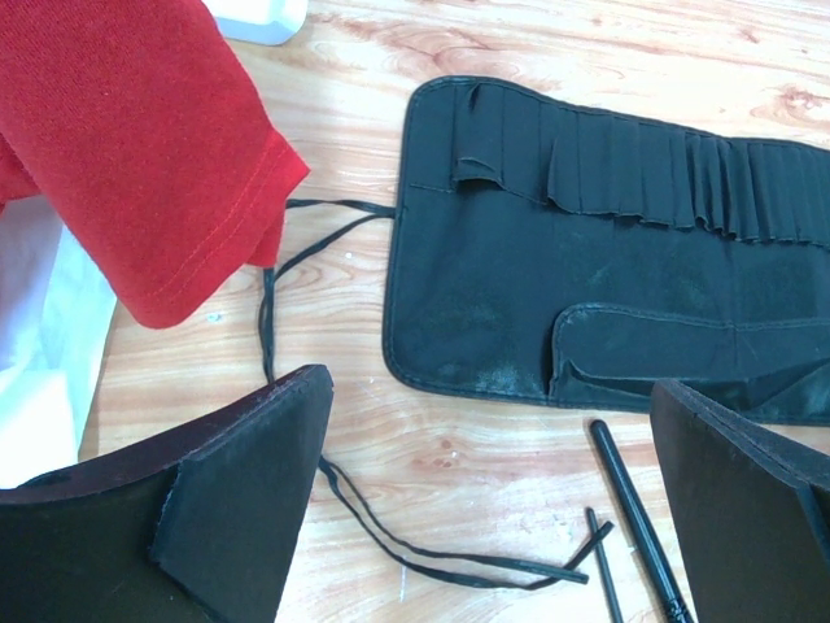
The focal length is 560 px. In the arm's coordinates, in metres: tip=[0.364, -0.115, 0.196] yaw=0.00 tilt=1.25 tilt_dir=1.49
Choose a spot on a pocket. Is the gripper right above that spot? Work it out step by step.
Pocket: at (824, 373)
Going straight down, the gripper lands at: (416, 462)
Error right in the picture ≈ 0.275 m
Error up in the picture ≈ 0.071 m
Picture right, in the arm's axes = (cos(yaw), sin(yaw)) = (cos(0.00), sin(0.00)) = (1.000, 0.000)
Picture up, in the arm's axes = (-sin(yaw), cos(yaw)) = (0.000, 1.000)
Move = error right × picture right + error up × picture up = 0.275 × (1.000, 0.000) + 0.071 × (0.000, 1.000) = (0.275, 0.071) m
Goal = tip + move = (0.364, -0.115) + (0.275, 0.071) = (0.639, -0.044) m
Length of the move = √(0.275² + 0.071²) = 0.284 m
Lined up (within 0.02 m)? 0.284 ≥ 0.02, so no
